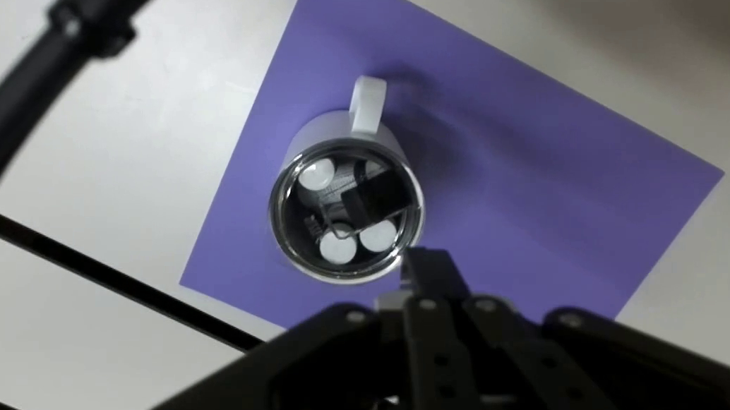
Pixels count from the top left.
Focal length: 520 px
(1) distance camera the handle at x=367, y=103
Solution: 29.0 cm
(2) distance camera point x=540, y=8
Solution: 34.6 cm
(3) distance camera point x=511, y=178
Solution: 38.4 cm
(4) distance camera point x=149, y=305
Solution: 41.1 cm
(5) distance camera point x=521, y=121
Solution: 37.0 cm
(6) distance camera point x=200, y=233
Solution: 38.8 cm
